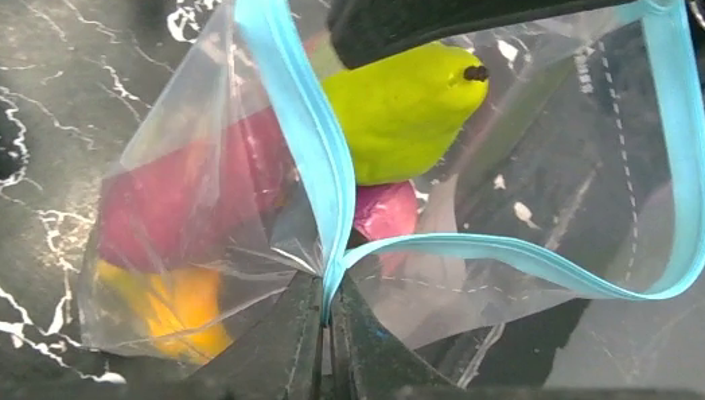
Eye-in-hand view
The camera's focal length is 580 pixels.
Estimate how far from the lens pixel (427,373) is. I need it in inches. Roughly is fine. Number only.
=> 3
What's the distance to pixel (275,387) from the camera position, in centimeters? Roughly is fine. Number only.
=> 7
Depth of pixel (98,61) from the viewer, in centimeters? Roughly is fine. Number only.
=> 36
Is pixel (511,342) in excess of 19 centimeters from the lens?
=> yes
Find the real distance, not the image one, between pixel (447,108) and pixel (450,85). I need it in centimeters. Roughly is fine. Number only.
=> 1
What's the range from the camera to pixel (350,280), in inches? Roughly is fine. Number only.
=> 5
